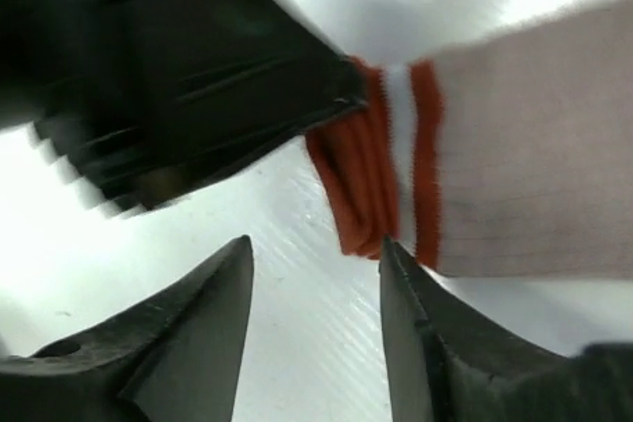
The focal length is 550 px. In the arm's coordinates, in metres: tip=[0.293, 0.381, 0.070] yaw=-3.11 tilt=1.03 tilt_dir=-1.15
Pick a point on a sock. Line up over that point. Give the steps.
Sock: at (589, 143)
Where the gripper would land: (404, 242)
Error right in the image ~ 0.062 m
Error up in the image ~ 0.031 m
Image right, in the arm's axes = (cos(yaw), sin(yaw)) = (cos(-3.11), sin(-3.11)) = (-1.000, -0.032)
Image up, in the arm's axes = (-sin(yaw), cos(yaw)) = (0.032, -1.000)
Move = error right * image right + error up * image up = 0.062 * (-1.000, -0.032) + 0.031 * (0.032, -1.000) = (-0.061, -0.033) m
Target = tip + move = (0.293, 0.381) + (-0.061, -0.033) = (0.232, 0.348) m
Distance to move = sqrt((-0.061)**2 + (-0.033)**2) = 0.069 m
Lined up to begin with (within 0.02 m)? 0.069 >= 0.02, so no
